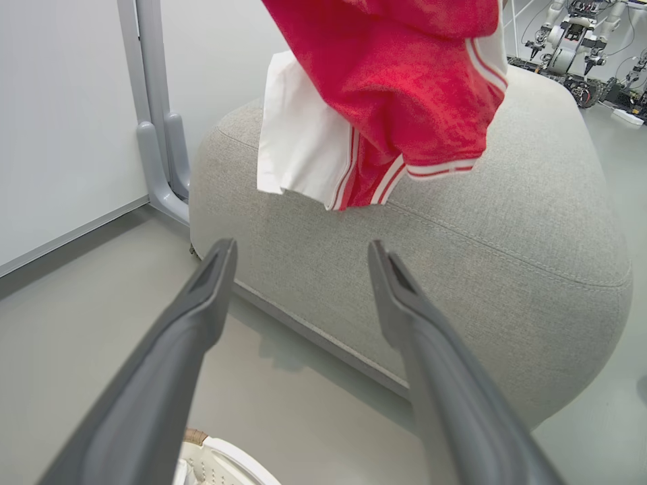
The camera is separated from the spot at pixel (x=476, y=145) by 0.249 meters.
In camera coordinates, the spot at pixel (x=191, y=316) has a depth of 0.071 meters.
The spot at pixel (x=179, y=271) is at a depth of 0.626 meters.
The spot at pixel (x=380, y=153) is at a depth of 0.271 meters.
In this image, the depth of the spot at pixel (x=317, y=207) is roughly 0.367 meters.
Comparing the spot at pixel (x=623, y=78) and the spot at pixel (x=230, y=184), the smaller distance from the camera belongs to the spot at pixel (x=230, y=184).
